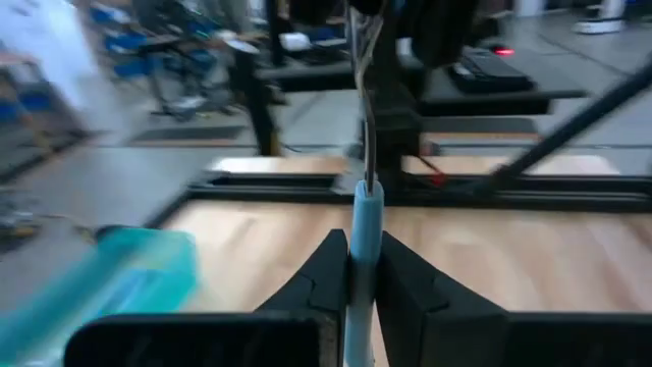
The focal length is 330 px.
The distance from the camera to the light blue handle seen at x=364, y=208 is 9 cm.
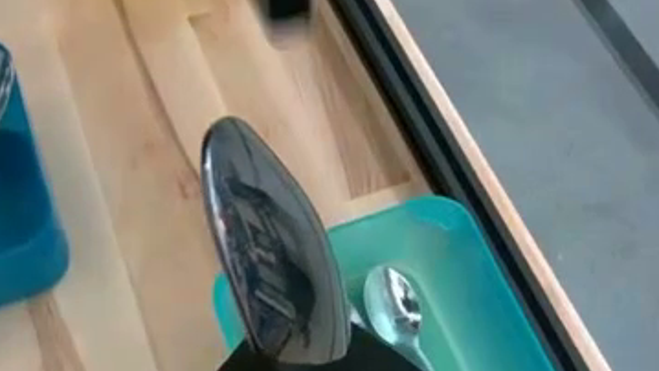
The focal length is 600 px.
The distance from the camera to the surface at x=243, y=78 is 39 cm.
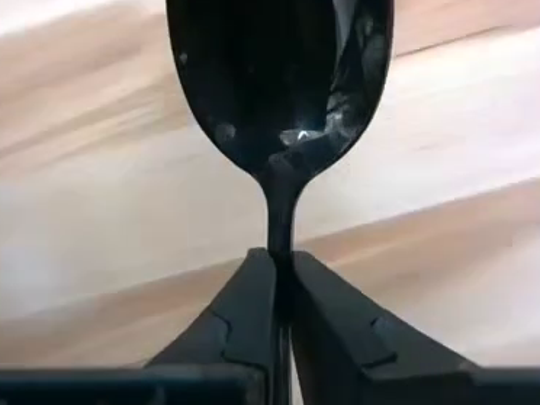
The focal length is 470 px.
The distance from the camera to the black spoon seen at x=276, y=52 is 9 cm.
